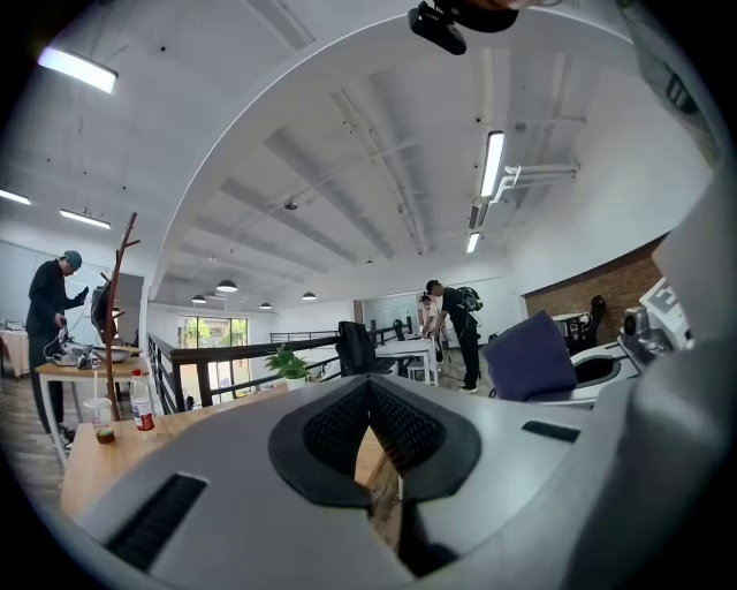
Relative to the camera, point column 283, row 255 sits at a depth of 4.91 m.
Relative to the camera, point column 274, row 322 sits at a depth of 6.03 m.
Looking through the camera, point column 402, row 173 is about 2.46 m away.
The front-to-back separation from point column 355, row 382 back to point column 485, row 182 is 1.87 m.
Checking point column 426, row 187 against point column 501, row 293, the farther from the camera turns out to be point column 501, row 293.
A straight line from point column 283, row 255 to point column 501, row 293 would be 6.89 m long.
